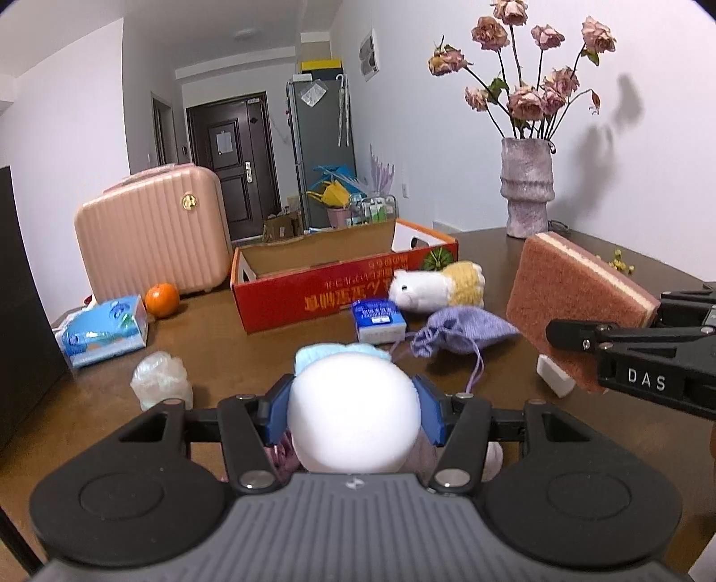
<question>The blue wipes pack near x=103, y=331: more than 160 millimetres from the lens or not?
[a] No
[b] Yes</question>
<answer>b</answer>
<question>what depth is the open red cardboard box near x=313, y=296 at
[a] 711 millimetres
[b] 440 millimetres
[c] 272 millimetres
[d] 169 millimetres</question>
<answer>b</answer>
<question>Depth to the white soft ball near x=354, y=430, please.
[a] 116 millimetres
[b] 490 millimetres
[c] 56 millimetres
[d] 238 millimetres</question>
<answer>a</answer>
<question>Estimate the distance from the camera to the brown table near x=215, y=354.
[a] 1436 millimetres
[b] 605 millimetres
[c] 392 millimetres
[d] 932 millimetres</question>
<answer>c</answer>
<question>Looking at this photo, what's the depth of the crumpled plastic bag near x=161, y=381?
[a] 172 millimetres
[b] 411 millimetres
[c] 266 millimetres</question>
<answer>c</answer>
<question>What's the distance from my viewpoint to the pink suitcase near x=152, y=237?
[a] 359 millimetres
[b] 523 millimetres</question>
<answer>b</answer>
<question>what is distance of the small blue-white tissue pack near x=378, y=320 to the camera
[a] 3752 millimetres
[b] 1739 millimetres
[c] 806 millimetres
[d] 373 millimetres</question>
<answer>d</answer>
